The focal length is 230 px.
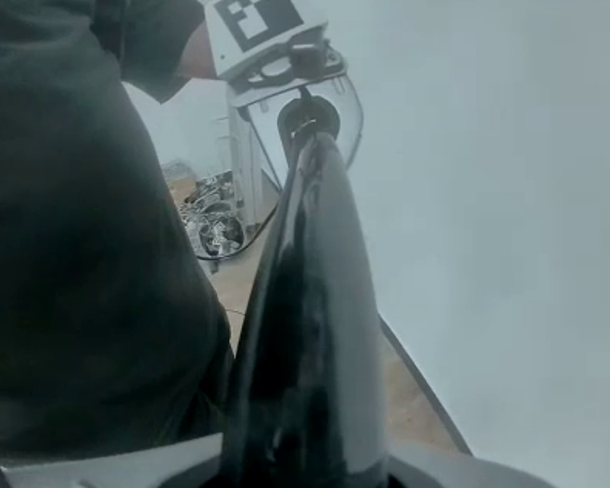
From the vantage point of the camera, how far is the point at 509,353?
44.9 centimetres

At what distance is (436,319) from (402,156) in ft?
1.86

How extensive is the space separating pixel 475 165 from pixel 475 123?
97mm

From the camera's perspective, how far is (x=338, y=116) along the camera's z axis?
20.3 cm

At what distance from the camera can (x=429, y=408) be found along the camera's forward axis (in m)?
0.70

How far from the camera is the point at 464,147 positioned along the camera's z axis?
0.51m

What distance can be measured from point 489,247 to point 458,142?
0.27 meters

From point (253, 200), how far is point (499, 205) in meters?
1.52

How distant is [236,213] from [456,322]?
5.485ft

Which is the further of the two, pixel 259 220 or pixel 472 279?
pixel 259 220

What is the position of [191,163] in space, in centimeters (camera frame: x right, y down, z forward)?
(-118.8, -89.6, 238.6)

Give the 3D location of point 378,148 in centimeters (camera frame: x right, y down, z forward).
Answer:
(25.6, -34.9, 82.0)

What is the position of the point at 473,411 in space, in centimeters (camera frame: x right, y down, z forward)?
(61.5, 55.7, 56.3)

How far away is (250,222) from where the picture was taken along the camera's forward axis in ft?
5.87

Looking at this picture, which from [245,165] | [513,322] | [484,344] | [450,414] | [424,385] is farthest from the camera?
[245,165]

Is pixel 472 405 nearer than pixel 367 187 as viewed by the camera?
Yes

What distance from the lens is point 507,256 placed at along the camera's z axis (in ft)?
1.48

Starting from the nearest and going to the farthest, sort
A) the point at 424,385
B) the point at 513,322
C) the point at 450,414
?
the point at 513,322, the point at 450,414, the point at 424,385

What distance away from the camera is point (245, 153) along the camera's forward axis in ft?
4.99

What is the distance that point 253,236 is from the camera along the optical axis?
5.829ft

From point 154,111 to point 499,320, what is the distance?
2.87 metres

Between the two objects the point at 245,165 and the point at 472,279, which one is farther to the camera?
the point at 245,165

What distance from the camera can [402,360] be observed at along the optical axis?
86.6cm
